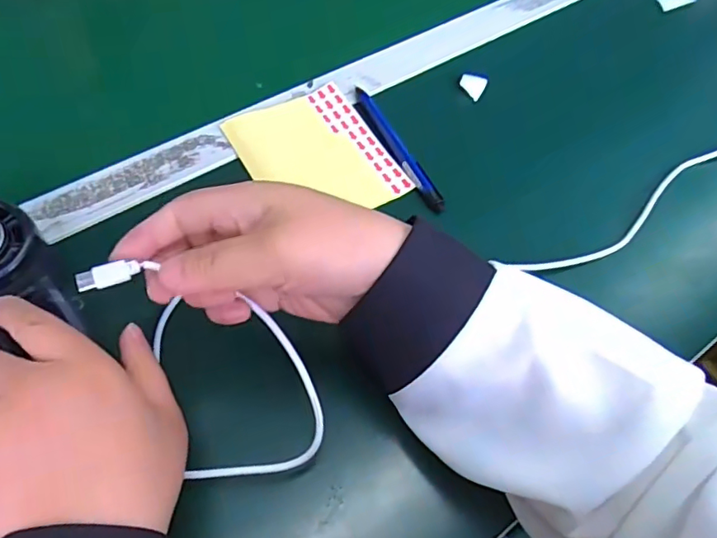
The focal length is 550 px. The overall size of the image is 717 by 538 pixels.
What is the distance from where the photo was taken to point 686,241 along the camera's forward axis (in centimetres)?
42.3

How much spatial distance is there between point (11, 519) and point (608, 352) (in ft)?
0.84

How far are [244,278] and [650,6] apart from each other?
53.2 centimetres

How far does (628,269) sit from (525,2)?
0.937ft

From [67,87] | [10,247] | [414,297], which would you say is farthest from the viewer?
[67,87]

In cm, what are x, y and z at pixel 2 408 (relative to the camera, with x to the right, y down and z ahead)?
(-14.2, 5.5, 21.9)

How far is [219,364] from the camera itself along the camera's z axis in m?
0.33

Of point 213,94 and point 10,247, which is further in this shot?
point 213,94

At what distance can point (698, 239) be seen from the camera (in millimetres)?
422

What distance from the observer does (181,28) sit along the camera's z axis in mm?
811

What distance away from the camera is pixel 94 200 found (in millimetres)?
376

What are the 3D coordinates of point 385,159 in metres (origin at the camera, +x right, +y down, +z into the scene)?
(0.020, -0.082, 0.411)

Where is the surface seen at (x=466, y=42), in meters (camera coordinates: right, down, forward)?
(0.094, -0.197, 0.476)

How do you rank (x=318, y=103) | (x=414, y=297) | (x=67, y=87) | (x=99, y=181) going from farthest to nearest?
(x=67, y=87), (x=318, y=103), (x=99, y=181), (x=414, y=297)

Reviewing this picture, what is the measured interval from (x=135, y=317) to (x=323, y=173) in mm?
166

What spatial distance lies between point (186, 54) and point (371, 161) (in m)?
0.55

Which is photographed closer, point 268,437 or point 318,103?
point 268,437

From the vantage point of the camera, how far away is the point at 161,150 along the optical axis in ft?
1.32

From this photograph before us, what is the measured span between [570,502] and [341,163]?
0.886 ft

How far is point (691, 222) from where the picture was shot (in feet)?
1.41

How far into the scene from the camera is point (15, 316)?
25.0 cm

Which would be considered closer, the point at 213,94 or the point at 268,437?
the point at 268,437

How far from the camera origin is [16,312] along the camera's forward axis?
0.25 metres
